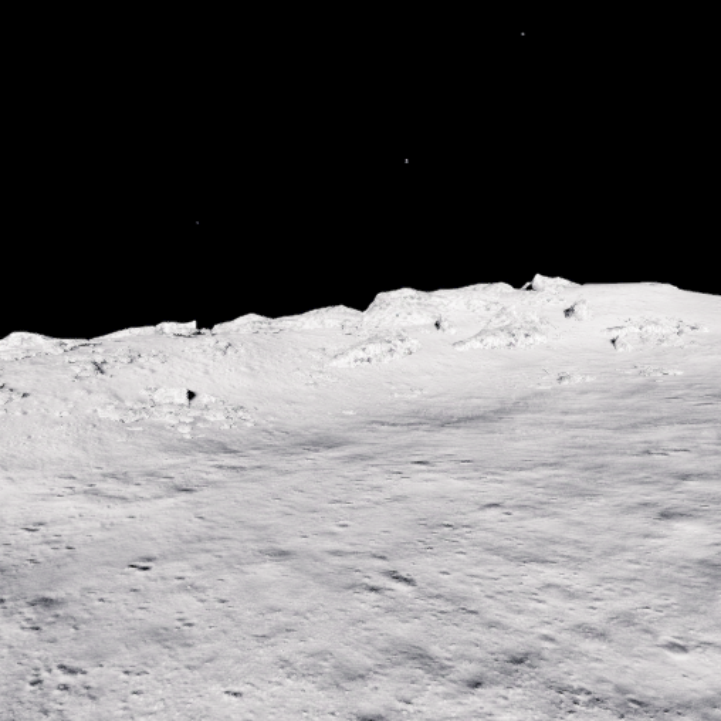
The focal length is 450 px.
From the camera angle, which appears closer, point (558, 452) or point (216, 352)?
point (558, 452)

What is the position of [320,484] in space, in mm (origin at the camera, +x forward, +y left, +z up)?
(20587, 1885, -5710)

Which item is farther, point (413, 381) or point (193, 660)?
point (413, 381)

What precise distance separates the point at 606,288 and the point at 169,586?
74109 millimetres

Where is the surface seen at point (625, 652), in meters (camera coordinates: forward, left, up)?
(10.59, -6.00, -6.66)

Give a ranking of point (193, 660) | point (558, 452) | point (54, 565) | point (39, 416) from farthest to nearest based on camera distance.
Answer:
point (39, 416) → point (558, 452) → point (54, 565) → point (193, 660)

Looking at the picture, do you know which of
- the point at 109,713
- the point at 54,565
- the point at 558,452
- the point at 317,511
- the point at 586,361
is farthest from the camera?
the point at 586,361

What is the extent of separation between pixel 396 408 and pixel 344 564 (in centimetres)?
2429

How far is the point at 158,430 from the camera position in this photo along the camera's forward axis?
2934 cm

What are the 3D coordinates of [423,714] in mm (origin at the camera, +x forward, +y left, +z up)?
(8854, -1211, -6917)

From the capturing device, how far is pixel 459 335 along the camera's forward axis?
5887cm

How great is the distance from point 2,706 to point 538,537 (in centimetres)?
1481

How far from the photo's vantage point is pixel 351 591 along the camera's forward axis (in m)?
12.6

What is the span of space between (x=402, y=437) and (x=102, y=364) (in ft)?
92.9

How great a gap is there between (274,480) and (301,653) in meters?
11.6

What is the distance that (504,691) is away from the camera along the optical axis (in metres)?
9.44

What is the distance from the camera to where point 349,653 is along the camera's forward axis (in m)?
10.3

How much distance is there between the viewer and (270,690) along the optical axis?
9.27 metres

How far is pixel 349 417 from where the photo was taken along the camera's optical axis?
35.0 m

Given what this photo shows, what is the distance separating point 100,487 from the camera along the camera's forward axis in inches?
836

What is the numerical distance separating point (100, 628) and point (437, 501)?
12.1 metres

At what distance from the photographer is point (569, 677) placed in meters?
9.84

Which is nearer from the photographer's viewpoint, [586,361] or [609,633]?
[609,633]
